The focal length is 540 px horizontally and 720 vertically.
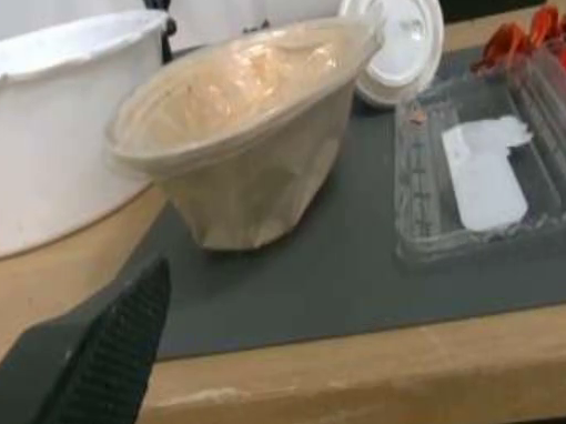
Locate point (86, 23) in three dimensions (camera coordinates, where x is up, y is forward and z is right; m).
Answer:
(0.135, 0.538, -0.186)

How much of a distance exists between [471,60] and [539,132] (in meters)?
0.220

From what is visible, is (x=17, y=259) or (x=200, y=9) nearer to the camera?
(x=17, y=259)

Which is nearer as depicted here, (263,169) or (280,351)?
(280,351)

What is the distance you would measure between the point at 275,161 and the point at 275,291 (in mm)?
49

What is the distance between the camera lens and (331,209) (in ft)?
1.092

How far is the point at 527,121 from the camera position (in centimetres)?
34.0

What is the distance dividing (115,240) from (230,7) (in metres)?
0.527

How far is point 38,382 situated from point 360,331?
16.4 cm

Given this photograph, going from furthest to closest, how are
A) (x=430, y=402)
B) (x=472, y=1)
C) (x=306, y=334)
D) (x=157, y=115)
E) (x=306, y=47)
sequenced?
(x=472, y=1) → (x=306, y=47) → (x=157, y=115) → (x=306, y=334) → (x=430, y=402)

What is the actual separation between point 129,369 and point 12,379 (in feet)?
0.072

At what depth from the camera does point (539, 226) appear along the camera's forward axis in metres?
0.238

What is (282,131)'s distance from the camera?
10.40 inches

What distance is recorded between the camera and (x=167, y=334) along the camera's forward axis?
26.8 centimetres

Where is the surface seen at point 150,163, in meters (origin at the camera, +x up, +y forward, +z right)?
(0.016, 0.250, -0.058)

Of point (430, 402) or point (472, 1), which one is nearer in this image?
point (430, 402)

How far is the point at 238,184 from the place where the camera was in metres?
0.277

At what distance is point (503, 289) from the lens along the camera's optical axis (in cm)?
22.8

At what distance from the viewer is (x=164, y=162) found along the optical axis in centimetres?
24.8

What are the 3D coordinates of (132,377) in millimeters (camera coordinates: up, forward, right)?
(-24, 106, -28)

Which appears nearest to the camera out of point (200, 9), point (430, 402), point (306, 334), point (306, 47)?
point (430, 402)

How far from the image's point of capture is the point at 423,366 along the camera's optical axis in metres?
0.206

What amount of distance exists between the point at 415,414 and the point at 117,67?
278 mm
